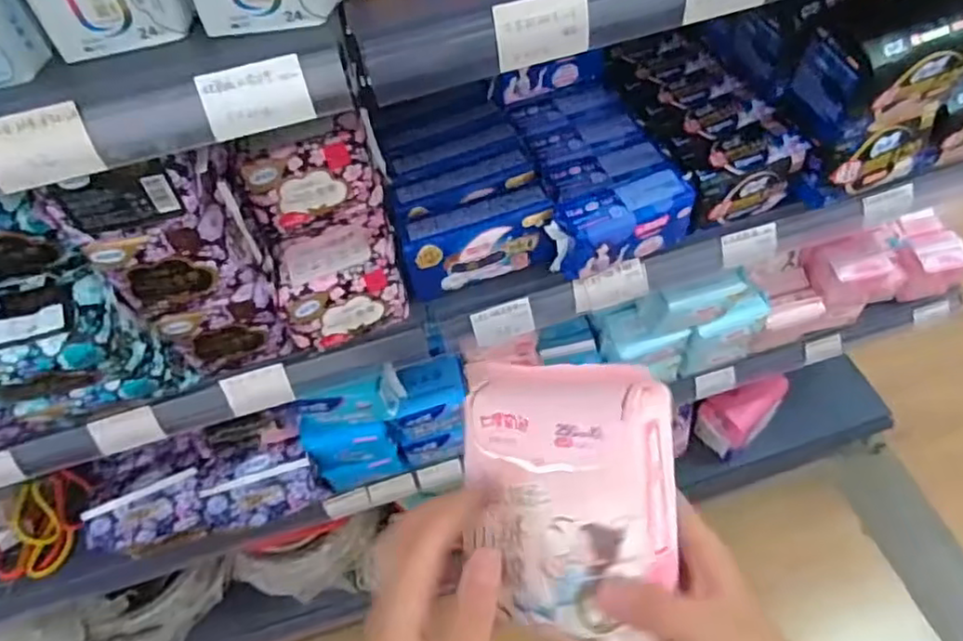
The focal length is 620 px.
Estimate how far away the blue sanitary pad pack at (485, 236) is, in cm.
69.7
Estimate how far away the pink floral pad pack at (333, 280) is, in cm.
67.5
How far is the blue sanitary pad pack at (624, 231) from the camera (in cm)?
68.4
